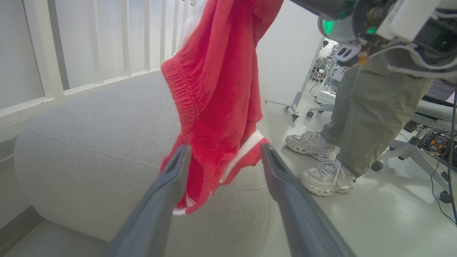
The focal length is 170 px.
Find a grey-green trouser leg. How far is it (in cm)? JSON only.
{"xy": [376, 101], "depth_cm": 59.7}
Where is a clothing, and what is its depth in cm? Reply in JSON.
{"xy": [210, 72], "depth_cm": 11.7}
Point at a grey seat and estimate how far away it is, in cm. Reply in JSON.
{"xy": [93, 147], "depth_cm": 30.7}
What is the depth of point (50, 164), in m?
0.293
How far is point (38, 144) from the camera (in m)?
0.295
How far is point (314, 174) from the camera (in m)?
0.838
